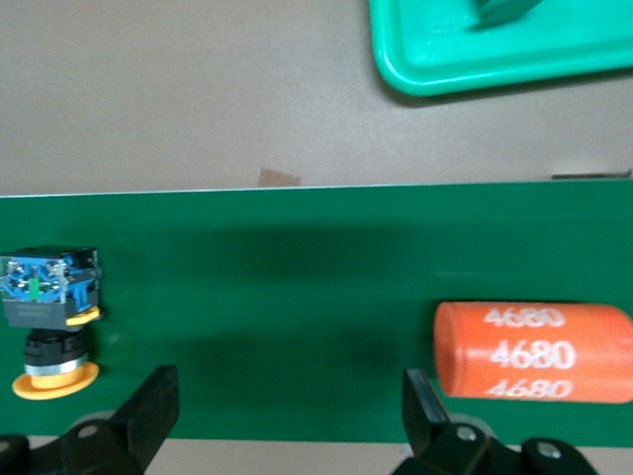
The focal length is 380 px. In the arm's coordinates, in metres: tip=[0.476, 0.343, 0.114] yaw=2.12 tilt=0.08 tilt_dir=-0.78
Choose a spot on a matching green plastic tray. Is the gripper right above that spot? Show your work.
Matching green plastic tray: pixel (433, 48)
Where the gripper would land: (305, 334)
Error right in the picture ≈ 0.081 m
Error up in the picture ≈ 0.170 m
Picture right, in the arm's axes = (cos(yaw), sin(yaw)) = (cos(2.12), sin(2.12)) = (-0.522, 0.853)
Picture up, in the arm's axes = (-sin(yaw), cos(yaw)) = (-0.853, -0.522)
Move = error right × picture right + error up × picture up = 0.081 × (-0.522, 0.853) + 0.170 × (-0.853, -0.522) = (-0.187, -0.020) m
Goal = tip + move = (0.476, 0.343) + (-0.187, -0.020) = (0.289, 0.323) m
Distance to move = √((-0.187)² + (-0.020)²) = 0.188 m
Lined up (within 0.02 m)? 0.188 ≥ 0.02, so no
